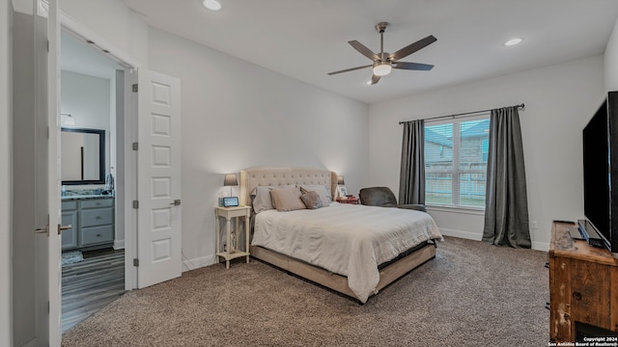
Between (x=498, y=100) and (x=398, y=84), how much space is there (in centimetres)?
170

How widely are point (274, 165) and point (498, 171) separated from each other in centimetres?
375

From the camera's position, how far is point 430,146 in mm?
5605

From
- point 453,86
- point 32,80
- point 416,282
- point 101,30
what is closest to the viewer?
point 32,80

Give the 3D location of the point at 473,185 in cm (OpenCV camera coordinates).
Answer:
(306, 22, 503)

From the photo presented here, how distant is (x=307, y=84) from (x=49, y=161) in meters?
4.12

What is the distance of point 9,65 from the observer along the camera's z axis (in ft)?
4.75

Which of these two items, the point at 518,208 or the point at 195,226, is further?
the point at 518,208

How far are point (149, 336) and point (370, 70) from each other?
4.36 m

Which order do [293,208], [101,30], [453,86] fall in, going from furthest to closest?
[453,86] → [293,208] → [101,30]

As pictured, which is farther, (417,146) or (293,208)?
(417,146)

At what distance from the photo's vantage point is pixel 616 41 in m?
2.94

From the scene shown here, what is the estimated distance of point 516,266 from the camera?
3.55 metres

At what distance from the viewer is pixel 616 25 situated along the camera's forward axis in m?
2.91

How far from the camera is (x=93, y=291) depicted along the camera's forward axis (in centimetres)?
284

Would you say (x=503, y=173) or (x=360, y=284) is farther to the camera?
(x=503, y=173)

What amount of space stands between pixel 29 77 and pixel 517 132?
19.2 ft

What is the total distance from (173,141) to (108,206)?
92.7 inches

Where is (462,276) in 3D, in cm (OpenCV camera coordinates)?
(184, 124, 326)

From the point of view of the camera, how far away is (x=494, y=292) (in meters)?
2.83

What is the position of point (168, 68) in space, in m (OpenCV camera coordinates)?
(-1.70, -1.27, 3.28)

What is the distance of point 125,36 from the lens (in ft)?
8.98

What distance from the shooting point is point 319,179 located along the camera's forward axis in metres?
5.09
